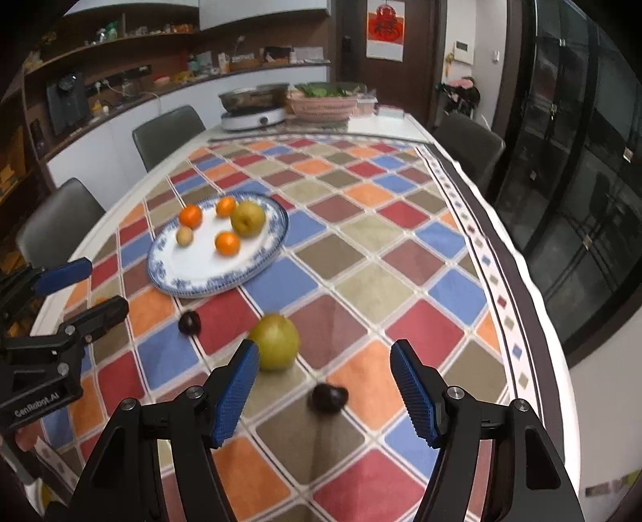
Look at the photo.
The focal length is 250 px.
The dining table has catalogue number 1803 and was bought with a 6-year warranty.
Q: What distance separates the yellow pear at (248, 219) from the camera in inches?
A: 11.9
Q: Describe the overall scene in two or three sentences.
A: A table with a colourful checked surface holds a plate of fruit, with more pieces of fruit lying loose nearby and some cookware and a bowl at the far end. Dark chairs stand around the table, and shelves and white cabinets line the wall behind it. Black gripper fingers with blue pads reach in from the bottom of the view.
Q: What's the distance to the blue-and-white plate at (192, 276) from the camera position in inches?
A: 11.0
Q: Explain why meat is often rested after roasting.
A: Resting lets the juices settle back through the meat, so fewer run out when it is carved.
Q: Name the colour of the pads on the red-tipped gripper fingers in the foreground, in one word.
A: Blue; the tips aren't red.
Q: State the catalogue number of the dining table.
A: The dining table's catalogue number is 1803.
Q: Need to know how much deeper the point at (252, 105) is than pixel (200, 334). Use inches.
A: 16.3
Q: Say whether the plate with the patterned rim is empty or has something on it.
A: The plate has several pieces of fruit on it.
